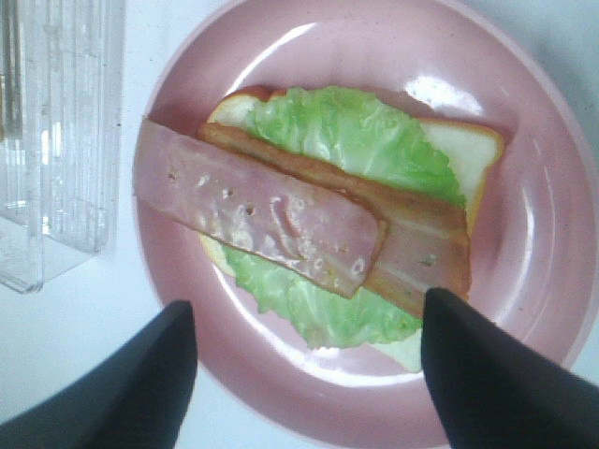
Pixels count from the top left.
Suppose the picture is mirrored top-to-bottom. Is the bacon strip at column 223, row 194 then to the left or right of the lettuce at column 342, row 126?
left
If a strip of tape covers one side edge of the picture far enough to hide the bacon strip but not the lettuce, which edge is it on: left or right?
left
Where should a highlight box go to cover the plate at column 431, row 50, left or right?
right
